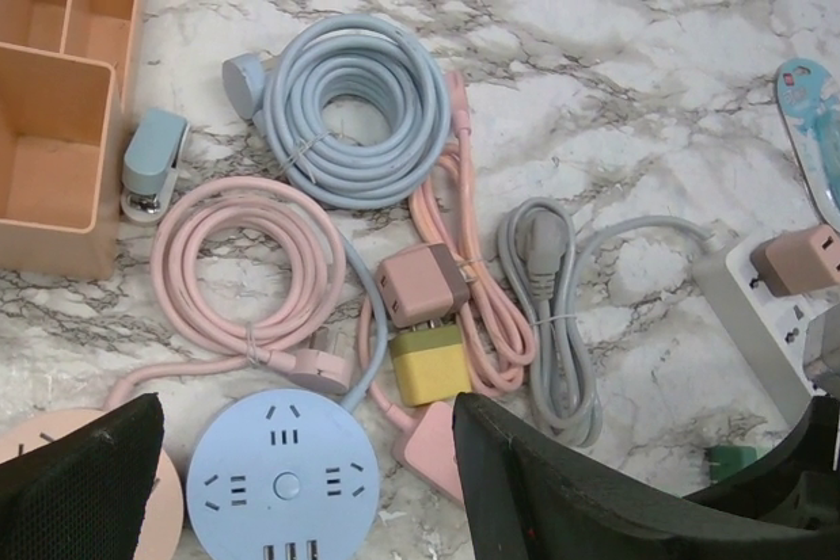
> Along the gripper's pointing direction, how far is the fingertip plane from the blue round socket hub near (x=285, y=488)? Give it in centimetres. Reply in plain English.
5.9 cm along the approach axis.
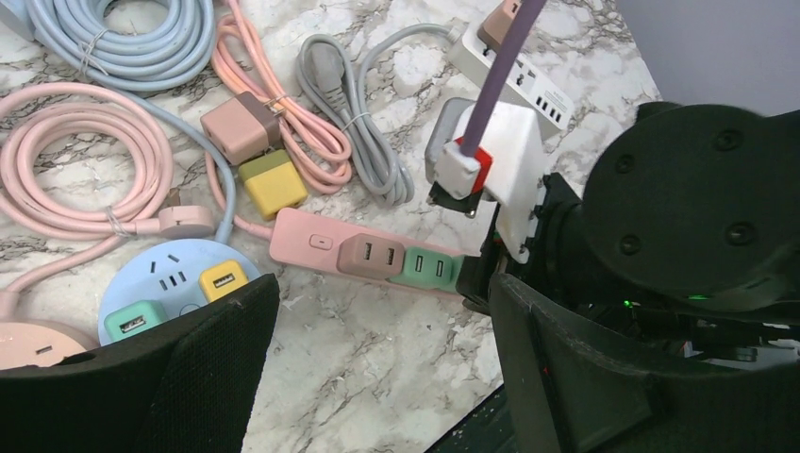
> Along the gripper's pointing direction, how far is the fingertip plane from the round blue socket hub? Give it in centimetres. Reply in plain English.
7.7 cm along the approach axis.
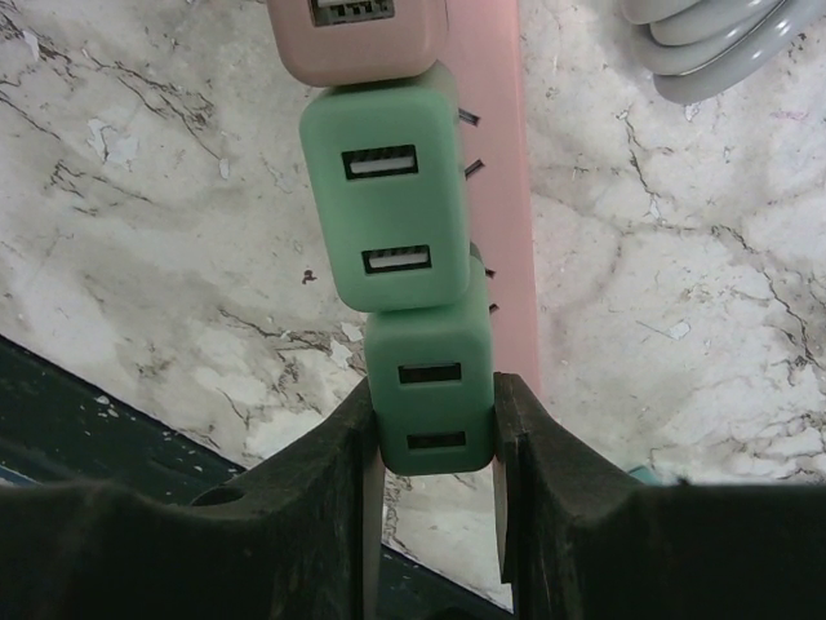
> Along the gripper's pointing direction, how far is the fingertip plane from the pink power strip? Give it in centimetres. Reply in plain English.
3.8 cm along the approach axis.
